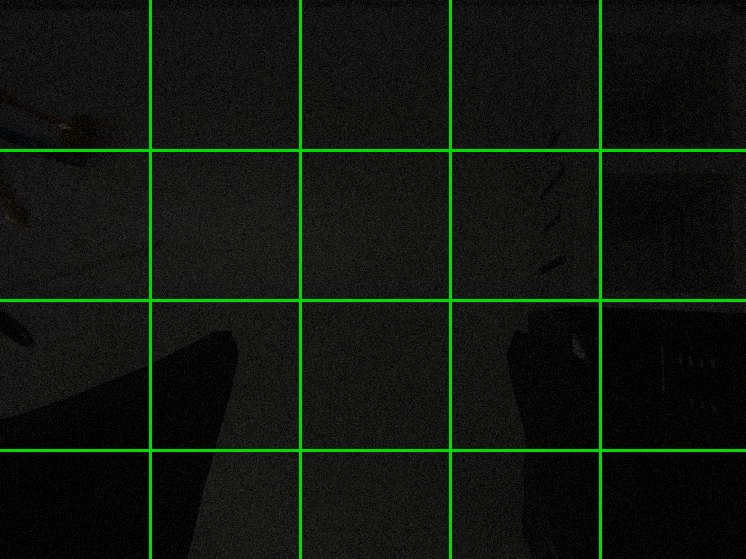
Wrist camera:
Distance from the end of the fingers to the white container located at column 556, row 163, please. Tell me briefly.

About 249 mm.

